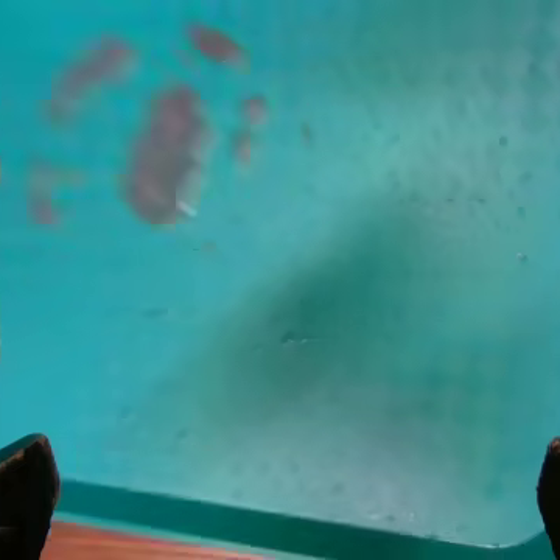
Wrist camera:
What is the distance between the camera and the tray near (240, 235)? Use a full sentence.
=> The camera sees the tray near (240, 235) at a depth of 262 millimetres.
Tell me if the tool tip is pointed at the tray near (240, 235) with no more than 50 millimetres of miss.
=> Yes.
